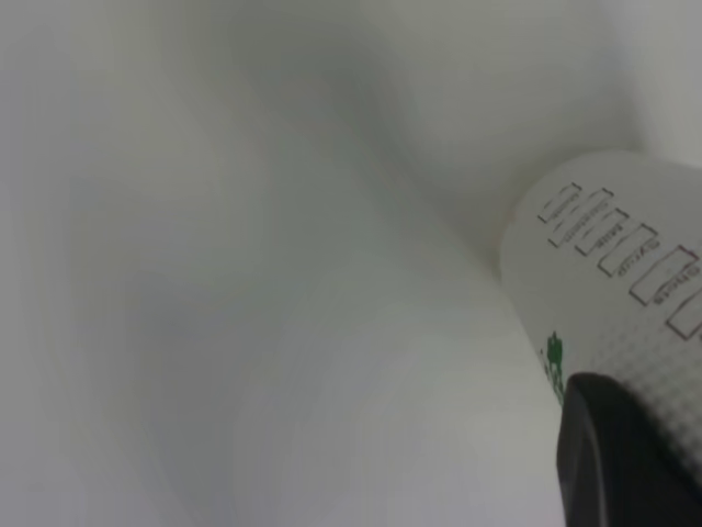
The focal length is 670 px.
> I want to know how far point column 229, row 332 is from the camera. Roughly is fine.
24 centimeters.
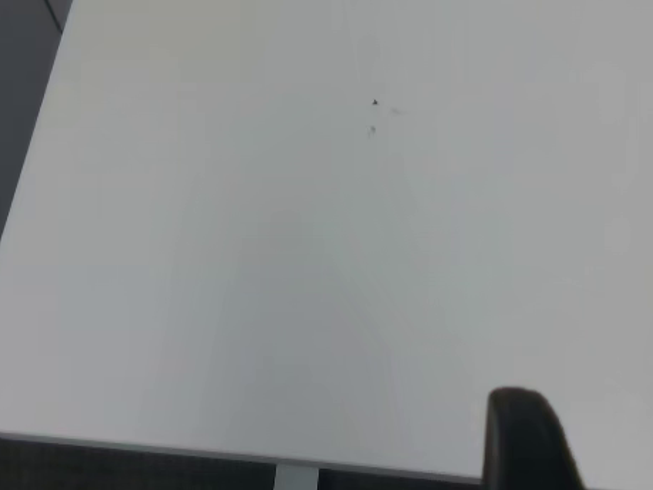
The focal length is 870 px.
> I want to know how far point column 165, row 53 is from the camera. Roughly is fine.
59 centimeters.
